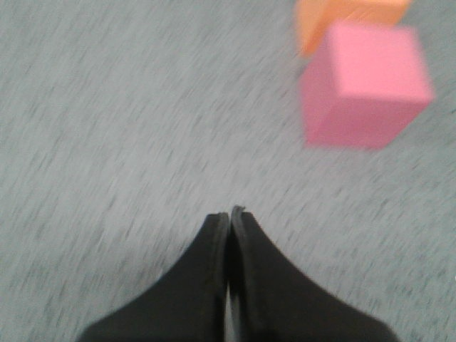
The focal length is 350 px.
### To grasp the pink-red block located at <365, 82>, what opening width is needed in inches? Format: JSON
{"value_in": 3.7}

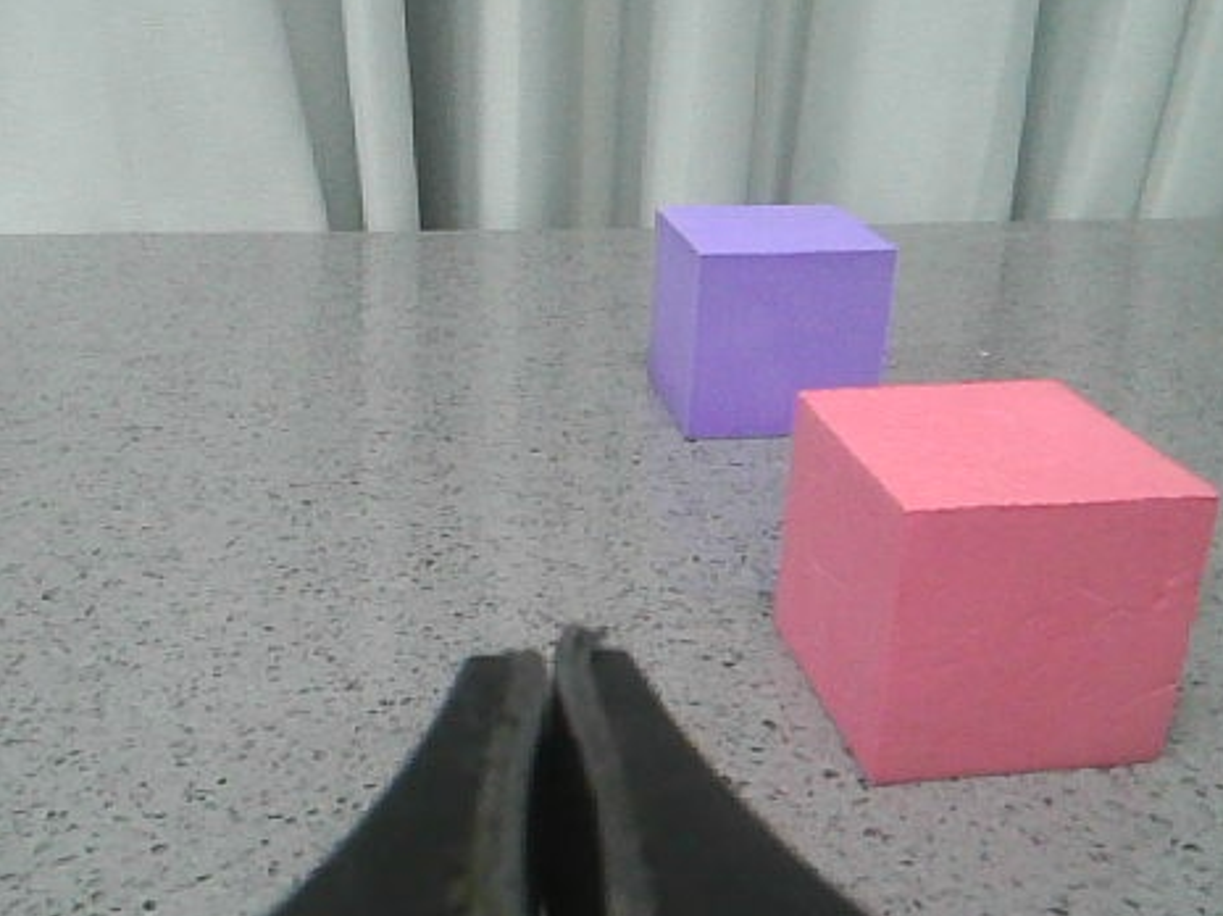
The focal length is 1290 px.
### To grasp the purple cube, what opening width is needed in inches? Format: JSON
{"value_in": 3.0}

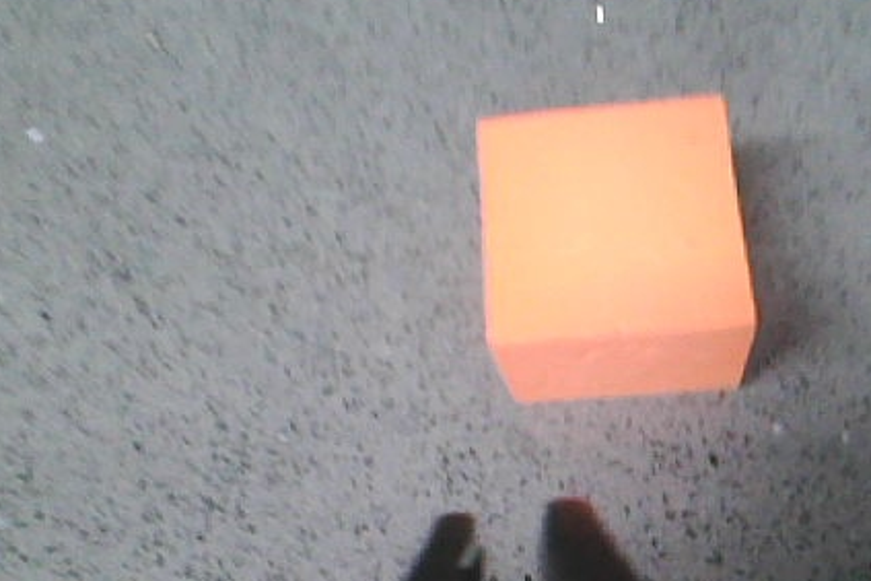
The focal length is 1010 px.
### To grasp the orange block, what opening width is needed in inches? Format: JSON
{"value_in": 2.4}

